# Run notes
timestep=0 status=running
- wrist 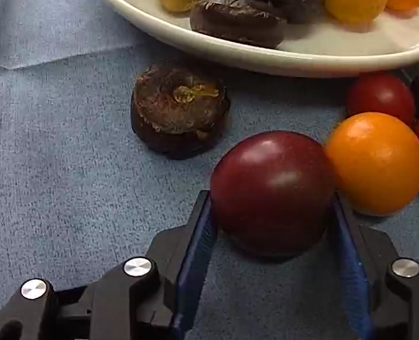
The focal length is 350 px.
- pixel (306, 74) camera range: 133 millimeters
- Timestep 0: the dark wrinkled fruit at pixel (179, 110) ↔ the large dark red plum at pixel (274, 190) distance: 54 millimeters
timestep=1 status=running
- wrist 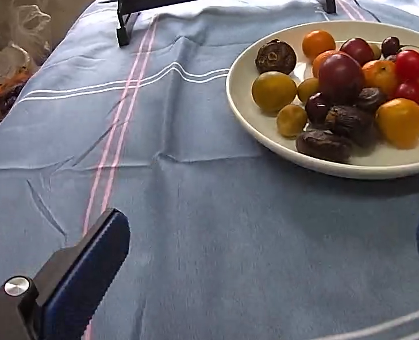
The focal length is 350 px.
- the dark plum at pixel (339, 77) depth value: 266 millimeters
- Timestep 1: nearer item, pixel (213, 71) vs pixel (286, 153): Pixel (286, 153)
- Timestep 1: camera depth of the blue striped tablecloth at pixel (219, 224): 255 millimeters
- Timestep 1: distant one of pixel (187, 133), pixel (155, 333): Pixel (187, 133)
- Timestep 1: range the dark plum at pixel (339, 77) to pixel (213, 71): 179 millimeters
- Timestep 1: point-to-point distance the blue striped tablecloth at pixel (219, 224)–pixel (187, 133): 109 millimeters
